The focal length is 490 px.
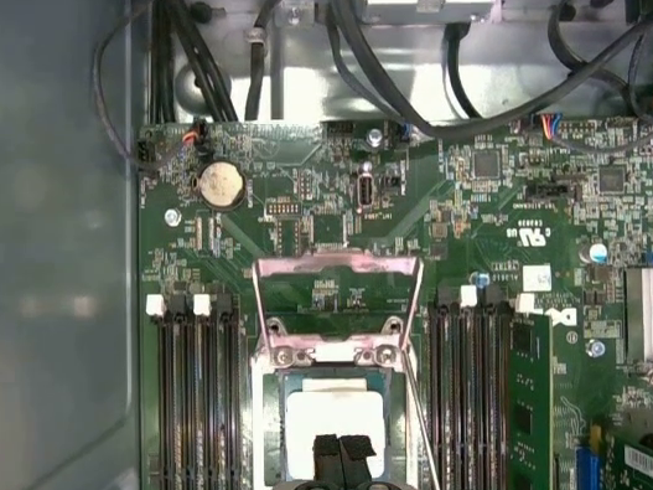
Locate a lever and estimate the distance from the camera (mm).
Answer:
(411, 393), 223 mm

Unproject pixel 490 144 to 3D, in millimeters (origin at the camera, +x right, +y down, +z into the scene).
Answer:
(76, -47, 234)

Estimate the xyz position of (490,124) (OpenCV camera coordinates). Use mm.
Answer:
(73, -54, 225)

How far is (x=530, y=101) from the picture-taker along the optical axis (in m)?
0.226

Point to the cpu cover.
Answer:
(337, 267)

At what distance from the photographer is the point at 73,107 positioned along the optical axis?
0.173 metres

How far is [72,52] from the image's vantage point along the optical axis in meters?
0.173

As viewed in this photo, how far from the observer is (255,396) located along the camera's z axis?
0.727 feet

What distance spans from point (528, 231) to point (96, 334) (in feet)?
0.634

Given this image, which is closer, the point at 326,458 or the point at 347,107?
the point at 326,458

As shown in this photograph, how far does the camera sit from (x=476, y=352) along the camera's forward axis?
0.224 m

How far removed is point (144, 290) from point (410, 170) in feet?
0.446

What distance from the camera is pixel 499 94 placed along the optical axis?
249 mm

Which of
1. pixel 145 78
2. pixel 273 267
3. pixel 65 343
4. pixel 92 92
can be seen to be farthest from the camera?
pixel 145 78

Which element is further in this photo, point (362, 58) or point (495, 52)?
point (495, 52)

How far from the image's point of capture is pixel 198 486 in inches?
8.61

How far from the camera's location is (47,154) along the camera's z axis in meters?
0.155

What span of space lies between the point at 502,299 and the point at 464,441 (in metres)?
0.067
